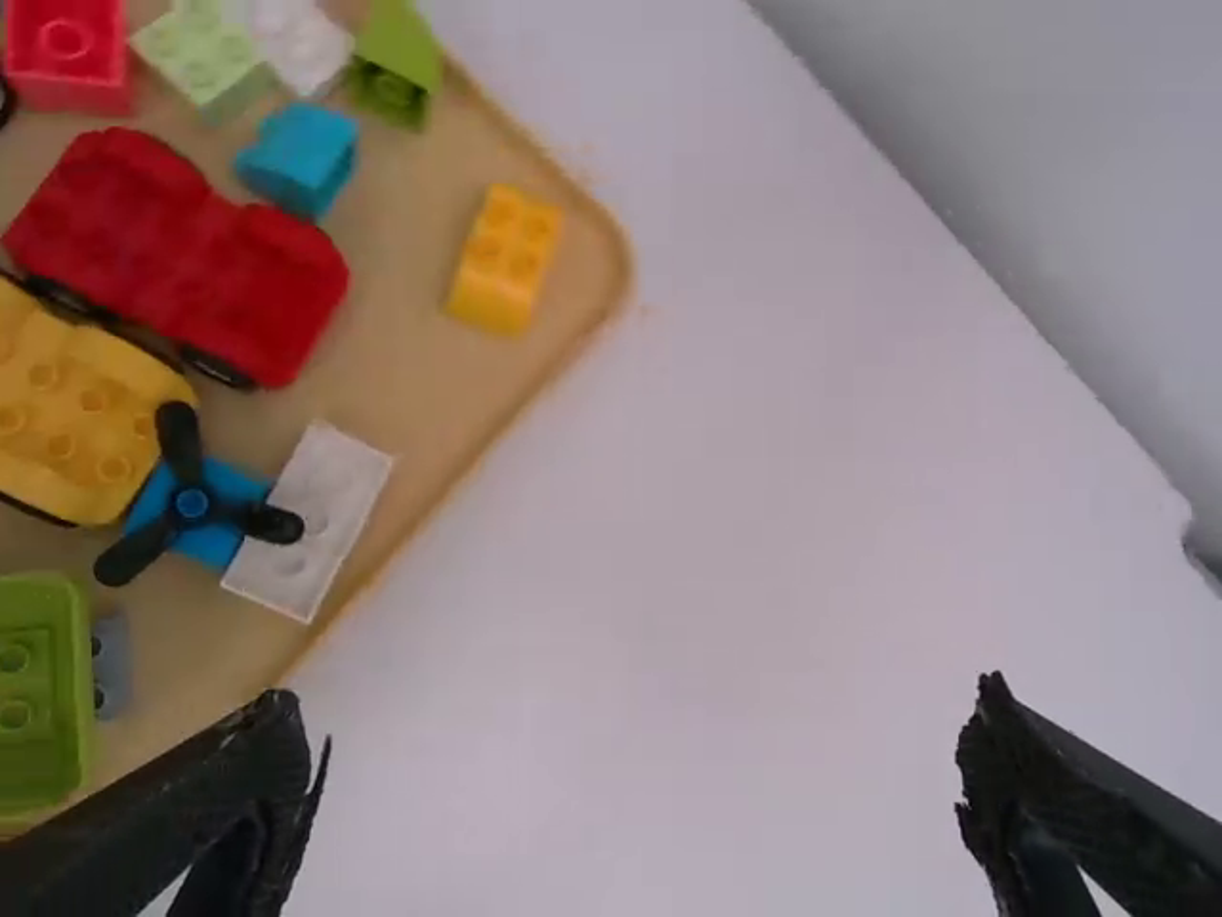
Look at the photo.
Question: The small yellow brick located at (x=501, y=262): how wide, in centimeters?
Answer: That'd be about 3.3cm.

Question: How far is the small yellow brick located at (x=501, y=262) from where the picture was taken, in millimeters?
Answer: It's about 291mm away.

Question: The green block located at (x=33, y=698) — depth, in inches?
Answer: It's roughly 8.4in from the lens.

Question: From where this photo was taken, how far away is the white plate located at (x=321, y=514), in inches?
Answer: Its depth is about 10.3in.

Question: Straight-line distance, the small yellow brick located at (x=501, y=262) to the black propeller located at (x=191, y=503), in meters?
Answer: It comes to 0.139m.

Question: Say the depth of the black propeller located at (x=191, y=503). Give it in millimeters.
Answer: 236mm from the camera.

